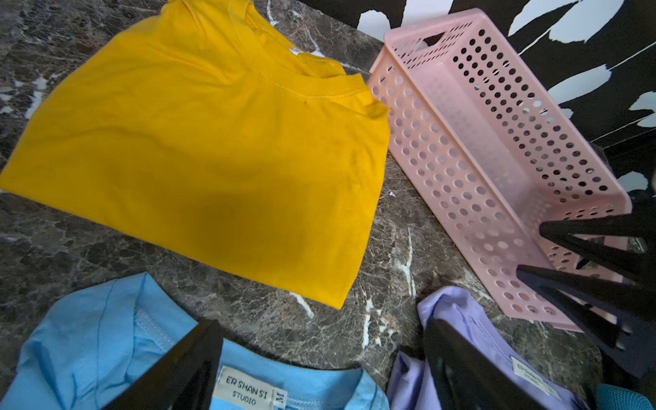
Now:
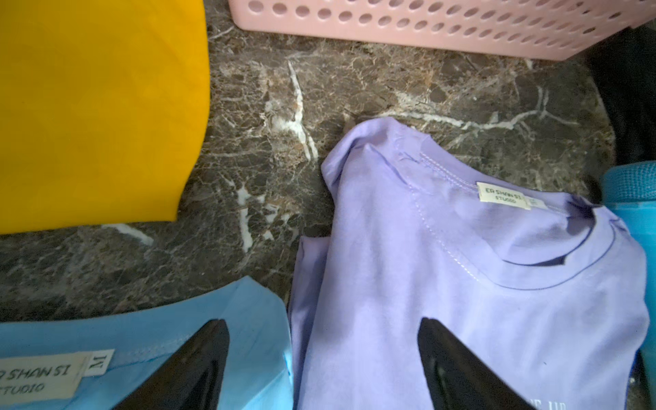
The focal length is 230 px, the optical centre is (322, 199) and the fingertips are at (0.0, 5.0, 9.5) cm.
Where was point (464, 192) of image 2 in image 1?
[503, 361]
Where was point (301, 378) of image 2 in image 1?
out of view
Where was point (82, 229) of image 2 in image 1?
[279, 290]
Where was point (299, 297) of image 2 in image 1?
[400, 402]
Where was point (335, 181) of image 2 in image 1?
[427, 319]
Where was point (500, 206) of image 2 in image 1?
[527, 383]
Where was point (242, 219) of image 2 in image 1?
[365, 322]
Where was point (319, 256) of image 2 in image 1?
[418, 375]
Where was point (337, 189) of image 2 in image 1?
[428, 326]
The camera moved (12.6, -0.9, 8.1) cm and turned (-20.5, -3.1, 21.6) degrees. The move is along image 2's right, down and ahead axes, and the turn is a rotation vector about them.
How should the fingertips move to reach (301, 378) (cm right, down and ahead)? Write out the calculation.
Match in image 1: out of view, so can't triangulate
Estimated depth ≈ 12.1 cm
Right of the camera ≈ -1.1 cm
Down from the camera ≈ 8.8 cm
Offset = (right, down, depth) − fingertips = (-1.1, 8.8, 12.1) − (0.0, 5.0, 9.5) = (-1.1, 3.8, 2.6) cm
If I closed now, would that point be between the fingertips? no
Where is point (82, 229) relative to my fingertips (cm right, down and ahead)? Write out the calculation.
Match in image 1: (279, 290)
Lens distortion: small
With the camera's turn undone = (279, 290) rotated by (20.5, 3.1, -21.6) degrees = (313, 211)
Disparity in x = 313 − 82 = 231 px
Pixels from centre = 313 − 322 = -9 px
Depth = (focal length × move right − pixels from centre × move ahead) / disparity = (230 × 12.6 − (-9) × 8.1) / 231 = (2898 − (-72.9)) / 231 = 2970.9 / 231 = 12.9 cm
Right of the camera = (x − centre x) × depth / focal length = (82 − 322) × 12.9 / 230 = -13.5 cm
Down from the camera = (y − centre y) × depth / focal length = (229 − 199) × 12.9 / 230 = 1.7 cm
Offset = (right, down, depth) − fingertips = (-13.5, 1.7, 12.9) − (0.0, 5.0, 9.5) = (-13.5, -3.3, 3.4) cm
If I closed now, would that point be between the fingertips? no
